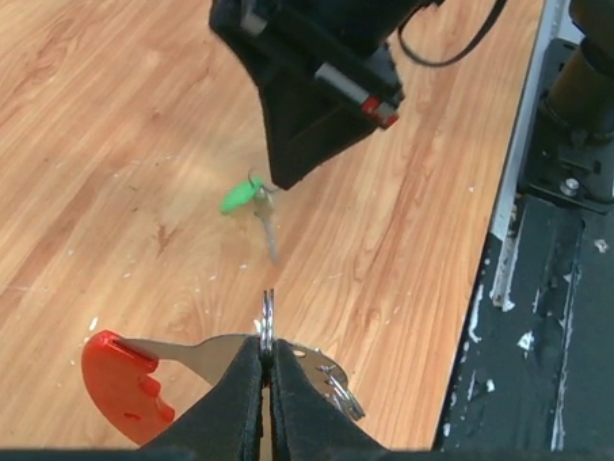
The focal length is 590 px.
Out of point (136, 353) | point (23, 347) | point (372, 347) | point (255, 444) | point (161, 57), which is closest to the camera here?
point (255, 444)

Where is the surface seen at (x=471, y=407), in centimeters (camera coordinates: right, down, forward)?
(9.8, 10.7, 35.2)

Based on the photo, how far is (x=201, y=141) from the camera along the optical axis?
43.9cm

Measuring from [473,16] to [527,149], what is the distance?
0.178 metres

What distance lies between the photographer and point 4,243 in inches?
14.28

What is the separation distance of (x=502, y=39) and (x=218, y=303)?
0.389 m

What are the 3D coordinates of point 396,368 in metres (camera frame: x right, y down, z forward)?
(0.054, 0.085, 0.359)

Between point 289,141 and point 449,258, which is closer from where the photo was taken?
point 289,141

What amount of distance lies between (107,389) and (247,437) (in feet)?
0.373

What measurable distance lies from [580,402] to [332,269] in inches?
6.85

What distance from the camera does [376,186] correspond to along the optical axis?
441 mm

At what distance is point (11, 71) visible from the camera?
45.0cm

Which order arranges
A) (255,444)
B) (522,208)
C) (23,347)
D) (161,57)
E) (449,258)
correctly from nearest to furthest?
(255,444), (23,347), (449,258), (522,208), (161,57)

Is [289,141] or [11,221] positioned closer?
[289,141]

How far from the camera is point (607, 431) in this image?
13.96 inches

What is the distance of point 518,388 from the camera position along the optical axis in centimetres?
36.4

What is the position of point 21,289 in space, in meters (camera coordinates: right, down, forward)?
(-0.176, 0.036, 0.346)

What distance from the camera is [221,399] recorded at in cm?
10.0

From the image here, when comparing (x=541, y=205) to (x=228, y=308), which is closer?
(x=228, y=308)

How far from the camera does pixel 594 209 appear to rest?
45.8 centimetres

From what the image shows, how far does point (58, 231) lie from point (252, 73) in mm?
176

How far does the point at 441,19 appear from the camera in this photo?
0.577 meters

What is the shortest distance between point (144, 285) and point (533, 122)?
0.345 m
